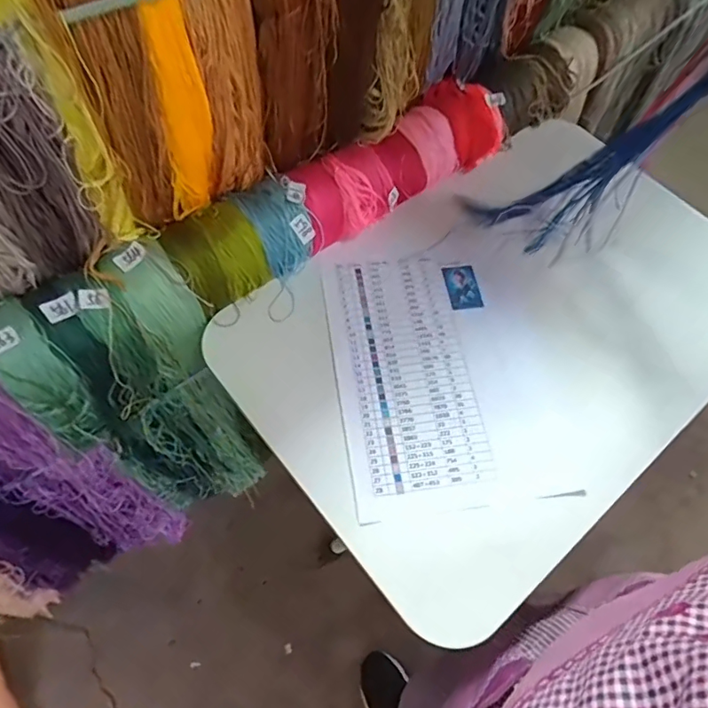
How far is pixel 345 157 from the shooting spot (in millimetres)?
559

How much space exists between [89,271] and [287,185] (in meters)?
0.21

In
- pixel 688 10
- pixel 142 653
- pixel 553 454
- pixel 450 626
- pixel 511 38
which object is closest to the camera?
pixel 450 626

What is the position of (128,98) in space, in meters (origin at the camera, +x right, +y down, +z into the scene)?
(-0.173, -0.197, 0.399)

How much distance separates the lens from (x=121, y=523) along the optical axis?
0.71 metres

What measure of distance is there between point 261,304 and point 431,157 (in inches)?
9.90

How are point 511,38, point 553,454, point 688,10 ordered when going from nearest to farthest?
point 553,454, point 511,38, point 688,10

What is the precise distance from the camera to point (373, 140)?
1.863 ft

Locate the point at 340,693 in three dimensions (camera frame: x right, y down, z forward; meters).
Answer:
(-0.029, 0.715, 1.094)

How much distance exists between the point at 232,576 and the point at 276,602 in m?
0.12

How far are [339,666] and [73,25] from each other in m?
1.18

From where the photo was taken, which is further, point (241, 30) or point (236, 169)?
point (236, 169)

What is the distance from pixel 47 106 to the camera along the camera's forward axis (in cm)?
35.6

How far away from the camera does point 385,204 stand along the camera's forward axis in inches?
22.54

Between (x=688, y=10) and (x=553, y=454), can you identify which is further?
(x=688, y=10)

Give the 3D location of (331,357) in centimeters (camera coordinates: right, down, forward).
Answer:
(-2.3, 0.4, 51.9)

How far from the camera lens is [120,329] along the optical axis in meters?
0.47

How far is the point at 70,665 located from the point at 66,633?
6.5 centimetres

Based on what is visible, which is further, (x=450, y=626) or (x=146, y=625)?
(x=146, y=625)

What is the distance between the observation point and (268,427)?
48.1 cm

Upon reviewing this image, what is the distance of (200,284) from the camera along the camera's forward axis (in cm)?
49.6

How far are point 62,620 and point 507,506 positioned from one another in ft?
3.57

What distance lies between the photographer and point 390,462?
475 millimetres
